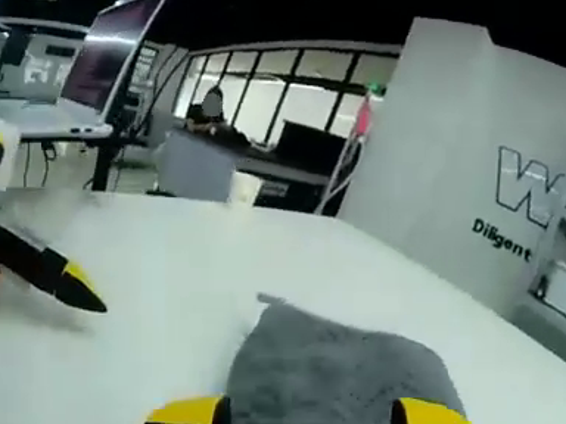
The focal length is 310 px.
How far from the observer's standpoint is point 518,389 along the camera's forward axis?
32.2 centimetres

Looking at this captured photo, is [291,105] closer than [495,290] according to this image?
No

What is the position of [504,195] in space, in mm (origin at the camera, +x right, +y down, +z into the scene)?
(1697, -196, 1974)

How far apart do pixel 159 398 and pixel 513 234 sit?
251.0 cm

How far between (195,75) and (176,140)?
4.330 m

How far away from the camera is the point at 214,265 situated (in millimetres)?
414

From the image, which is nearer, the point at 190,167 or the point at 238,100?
the point at 190,167

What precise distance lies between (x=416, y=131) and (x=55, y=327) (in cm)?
272.4

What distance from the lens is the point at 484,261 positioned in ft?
6.694

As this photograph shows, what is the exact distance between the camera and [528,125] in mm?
1838

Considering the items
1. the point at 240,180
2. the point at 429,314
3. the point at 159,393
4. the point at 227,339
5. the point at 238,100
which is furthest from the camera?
the point at 238,100

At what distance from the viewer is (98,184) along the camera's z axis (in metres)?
0.571

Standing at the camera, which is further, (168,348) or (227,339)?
(227,339)

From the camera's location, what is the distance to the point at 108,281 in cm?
28.7

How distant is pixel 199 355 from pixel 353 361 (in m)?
0.129

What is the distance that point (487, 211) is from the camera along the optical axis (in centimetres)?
206.4

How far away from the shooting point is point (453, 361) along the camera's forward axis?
0.361 m

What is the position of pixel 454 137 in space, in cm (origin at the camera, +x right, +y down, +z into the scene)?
(138.8, -66.1, 224.9)

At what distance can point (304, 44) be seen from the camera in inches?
161.33

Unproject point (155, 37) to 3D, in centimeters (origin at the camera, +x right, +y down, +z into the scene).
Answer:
(-259.6, -365.2, 527.9)

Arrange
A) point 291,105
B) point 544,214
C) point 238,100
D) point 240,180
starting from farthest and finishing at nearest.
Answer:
1. point 238,100
2. point 291,105
3. point 544,214
4. point 240,180

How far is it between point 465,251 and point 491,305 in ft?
1.608

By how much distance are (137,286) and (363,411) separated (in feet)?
0.836
